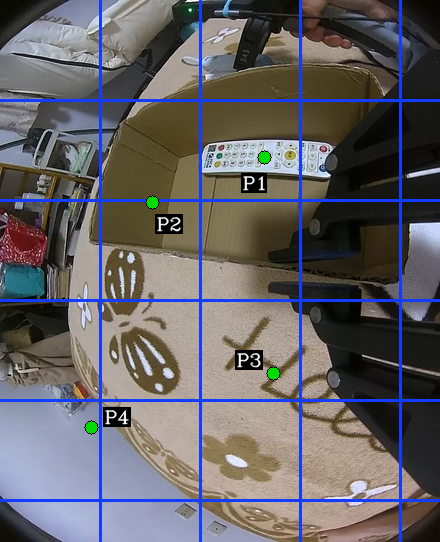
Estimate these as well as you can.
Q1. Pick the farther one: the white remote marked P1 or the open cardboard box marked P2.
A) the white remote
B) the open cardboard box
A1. B

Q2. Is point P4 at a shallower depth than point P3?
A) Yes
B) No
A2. B

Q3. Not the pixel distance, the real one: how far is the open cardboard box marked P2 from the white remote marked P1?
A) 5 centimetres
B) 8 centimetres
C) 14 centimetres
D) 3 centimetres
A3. C

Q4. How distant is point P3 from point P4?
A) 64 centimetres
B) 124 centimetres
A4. B

